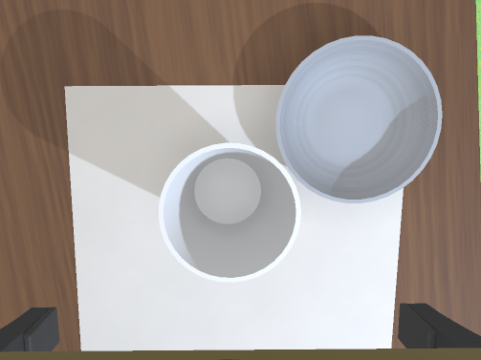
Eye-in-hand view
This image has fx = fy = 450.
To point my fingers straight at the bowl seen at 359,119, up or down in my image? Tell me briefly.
The answer is up.
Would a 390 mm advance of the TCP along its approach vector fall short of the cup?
no
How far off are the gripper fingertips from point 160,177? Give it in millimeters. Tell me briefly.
Roughly 246 mm.
